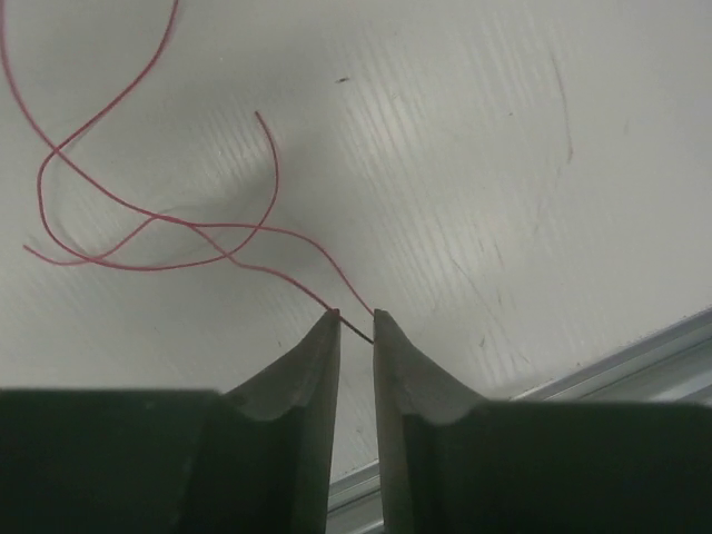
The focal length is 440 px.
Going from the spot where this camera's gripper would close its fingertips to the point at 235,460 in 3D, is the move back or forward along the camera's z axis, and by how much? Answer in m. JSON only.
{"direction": "back", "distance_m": 0.110}

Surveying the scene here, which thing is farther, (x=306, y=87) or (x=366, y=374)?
(x=366, y=374)

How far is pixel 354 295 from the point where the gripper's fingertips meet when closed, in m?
0.055

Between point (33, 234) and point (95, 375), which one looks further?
point (95, 375)

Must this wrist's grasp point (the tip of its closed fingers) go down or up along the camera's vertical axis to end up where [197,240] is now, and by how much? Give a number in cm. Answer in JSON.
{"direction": "up", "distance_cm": 3.1}

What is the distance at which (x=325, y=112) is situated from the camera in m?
0.179

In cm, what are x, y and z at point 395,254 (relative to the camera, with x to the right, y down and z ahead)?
(1.8, -0.8, 20.0)

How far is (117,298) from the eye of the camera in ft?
0.633

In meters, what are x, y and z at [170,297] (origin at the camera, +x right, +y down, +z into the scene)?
(-0.084, 0.011, 0.195)

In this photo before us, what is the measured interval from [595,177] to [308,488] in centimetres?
19.3

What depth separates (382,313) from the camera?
0.471 ft

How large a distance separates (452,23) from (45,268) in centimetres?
19.9

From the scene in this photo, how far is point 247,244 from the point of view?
191mm

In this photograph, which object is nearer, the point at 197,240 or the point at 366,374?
the point at 197,240

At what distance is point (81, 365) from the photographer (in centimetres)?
20.1

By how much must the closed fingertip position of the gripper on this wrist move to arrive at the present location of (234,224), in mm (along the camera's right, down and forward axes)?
(-52, -39, 39)

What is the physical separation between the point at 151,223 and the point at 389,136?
0.108 meters

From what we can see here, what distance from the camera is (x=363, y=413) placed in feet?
0.737

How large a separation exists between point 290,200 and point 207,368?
91 millimetres

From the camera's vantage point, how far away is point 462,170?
7.54 inches

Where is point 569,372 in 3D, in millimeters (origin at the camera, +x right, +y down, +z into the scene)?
(113, 53, 231)

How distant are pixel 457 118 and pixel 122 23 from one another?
0.446 feet

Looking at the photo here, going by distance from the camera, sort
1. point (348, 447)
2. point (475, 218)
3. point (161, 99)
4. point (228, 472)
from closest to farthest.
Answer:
point (228, 472) < point (161, 99) < point (475, 218) < point (348, 447)

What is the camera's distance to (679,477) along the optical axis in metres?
0.030

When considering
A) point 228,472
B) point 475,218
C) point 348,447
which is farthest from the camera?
point 348,447

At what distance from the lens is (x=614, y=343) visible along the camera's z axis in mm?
229

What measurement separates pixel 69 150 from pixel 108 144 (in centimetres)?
1.6
